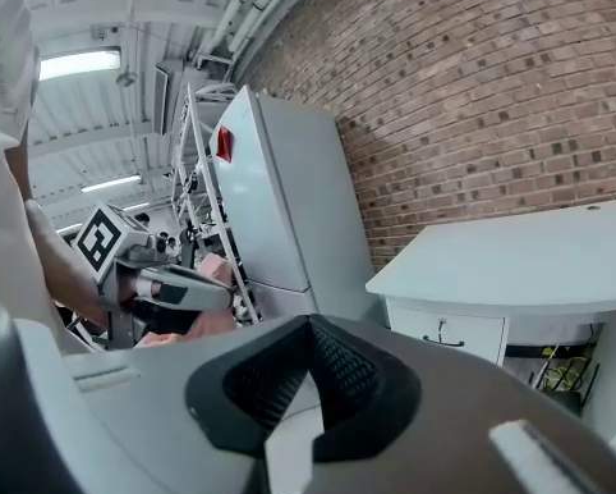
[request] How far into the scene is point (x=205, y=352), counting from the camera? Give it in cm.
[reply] Around 6.2 cm.
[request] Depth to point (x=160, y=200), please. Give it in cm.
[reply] Around 431.3 cm.
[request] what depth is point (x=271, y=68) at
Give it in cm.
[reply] Around 119.6 cm.
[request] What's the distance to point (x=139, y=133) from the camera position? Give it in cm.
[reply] Around 193.2 cm.
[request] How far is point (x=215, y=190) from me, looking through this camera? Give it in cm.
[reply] Around 112.3 cm.
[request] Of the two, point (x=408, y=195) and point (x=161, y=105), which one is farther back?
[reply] Point (x=161, y=105).
